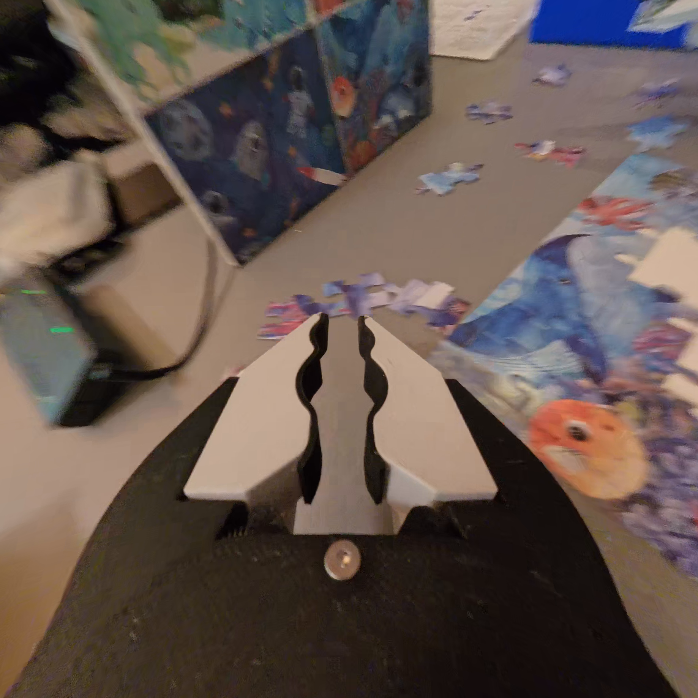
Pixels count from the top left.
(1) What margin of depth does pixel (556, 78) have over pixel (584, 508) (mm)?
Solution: 220 mm
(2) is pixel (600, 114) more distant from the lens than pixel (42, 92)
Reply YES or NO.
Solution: NO
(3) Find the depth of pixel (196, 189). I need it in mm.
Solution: 211 mm
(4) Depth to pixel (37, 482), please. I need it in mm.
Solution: 186 mm
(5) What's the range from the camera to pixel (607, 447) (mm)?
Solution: 162 mm
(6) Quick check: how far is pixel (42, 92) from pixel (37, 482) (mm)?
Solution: 1977 mm
